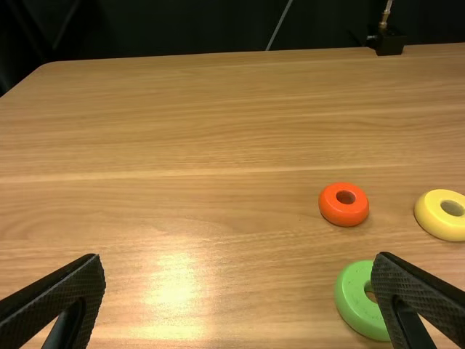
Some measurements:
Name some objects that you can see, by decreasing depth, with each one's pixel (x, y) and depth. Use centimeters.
1. red toy ring: [344, 204]; 24.6 cm
2. yellow toy ring: [440, 212]; 23.5 cm
3. green toy ring: [363, 315]; 17.9 cm

